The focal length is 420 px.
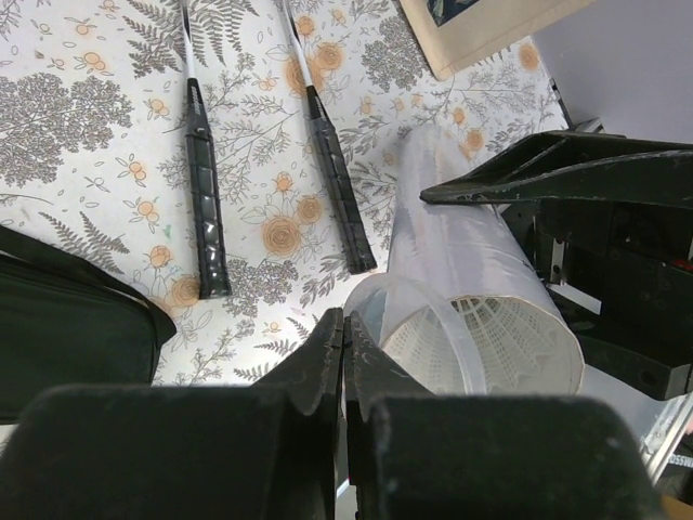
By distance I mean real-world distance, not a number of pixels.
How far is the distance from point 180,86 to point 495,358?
36.9 centimetres

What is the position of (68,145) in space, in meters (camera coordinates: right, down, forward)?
(-0.232, -0.098, 0.346)

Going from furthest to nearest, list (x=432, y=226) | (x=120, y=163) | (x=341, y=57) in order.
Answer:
(x=341, y=57), (x=120, y=163), (x=432, y=226)

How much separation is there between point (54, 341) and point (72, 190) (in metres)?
0.124

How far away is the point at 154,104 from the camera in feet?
1.237

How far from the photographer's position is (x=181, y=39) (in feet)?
1.277

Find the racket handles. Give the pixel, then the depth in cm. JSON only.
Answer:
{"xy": [206, 206], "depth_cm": 37.5}

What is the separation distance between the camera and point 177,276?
0.382m

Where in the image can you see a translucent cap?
[374, 309]

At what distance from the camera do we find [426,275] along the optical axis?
162 mm

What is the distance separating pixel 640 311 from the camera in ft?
0.669

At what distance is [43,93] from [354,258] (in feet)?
1.007

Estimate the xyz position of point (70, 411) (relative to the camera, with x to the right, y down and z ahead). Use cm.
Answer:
(-2.2, 1.2, 3.3)

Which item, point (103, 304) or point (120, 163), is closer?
point (103, 304)

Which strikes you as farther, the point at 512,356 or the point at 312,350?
the point at 512,356

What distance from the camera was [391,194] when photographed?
49.3 centimetres

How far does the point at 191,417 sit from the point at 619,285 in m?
0.234

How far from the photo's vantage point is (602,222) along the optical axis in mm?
214

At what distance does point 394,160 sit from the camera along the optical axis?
1.629ft
